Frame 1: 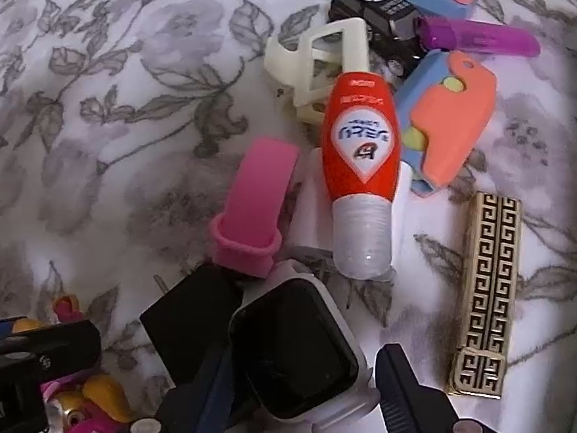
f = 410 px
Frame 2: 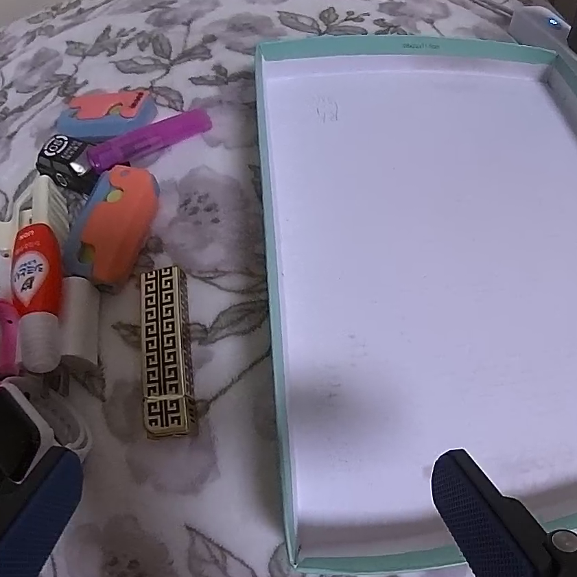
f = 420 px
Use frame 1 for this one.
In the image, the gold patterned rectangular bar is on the right.
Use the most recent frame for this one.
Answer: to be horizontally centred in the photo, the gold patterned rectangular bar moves right.
